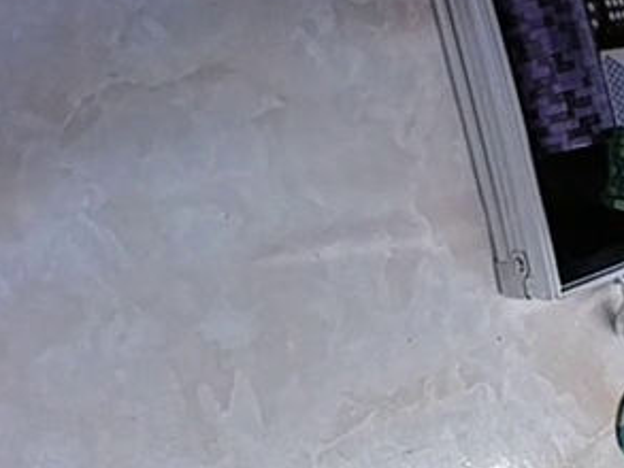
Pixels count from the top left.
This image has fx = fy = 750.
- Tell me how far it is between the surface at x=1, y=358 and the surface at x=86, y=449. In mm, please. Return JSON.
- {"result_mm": 39}
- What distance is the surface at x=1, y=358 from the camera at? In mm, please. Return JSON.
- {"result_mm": 216}
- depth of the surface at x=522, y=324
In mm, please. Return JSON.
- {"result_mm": 291}
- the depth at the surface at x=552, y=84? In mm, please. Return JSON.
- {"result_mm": 254}
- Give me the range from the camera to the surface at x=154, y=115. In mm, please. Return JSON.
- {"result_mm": 238}
